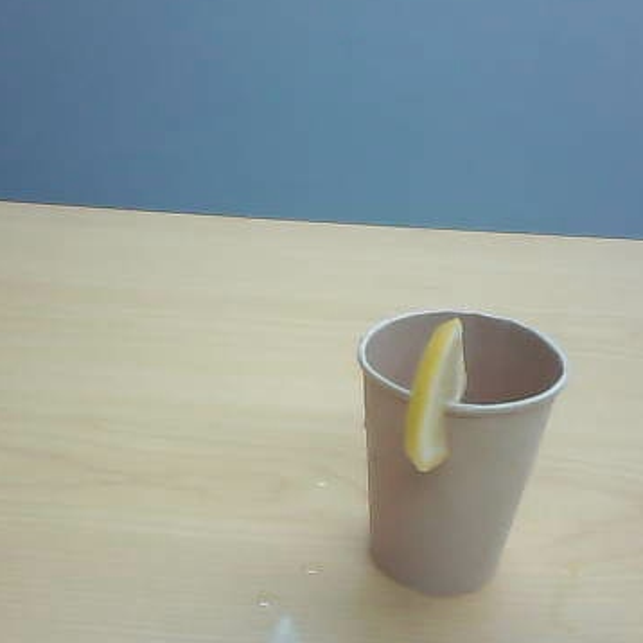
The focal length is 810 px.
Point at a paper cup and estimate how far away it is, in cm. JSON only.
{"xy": [458, 453], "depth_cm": 27.1}
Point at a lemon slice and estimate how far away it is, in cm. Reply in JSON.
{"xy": [433, 396], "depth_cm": 24.0}
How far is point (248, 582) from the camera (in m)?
0.319
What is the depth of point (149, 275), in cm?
58.9
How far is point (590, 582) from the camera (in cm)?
32.6
